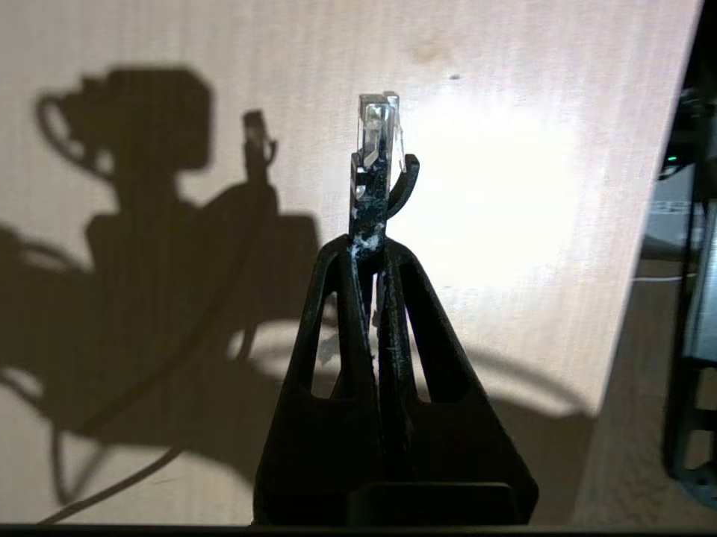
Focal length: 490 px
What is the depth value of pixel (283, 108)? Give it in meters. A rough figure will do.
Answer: About 0.26 meters.
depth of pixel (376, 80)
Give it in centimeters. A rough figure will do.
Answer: About 26 centimeters.
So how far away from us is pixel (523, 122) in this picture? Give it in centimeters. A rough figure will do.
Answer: About 27 centimeters.
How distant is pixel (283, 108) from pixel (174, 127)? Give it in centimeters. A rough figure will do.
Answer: About 6 centimeters.
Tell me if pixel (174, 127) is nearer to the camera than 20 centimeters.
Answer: No.
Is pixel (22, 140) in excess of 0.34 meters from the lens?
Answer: No.
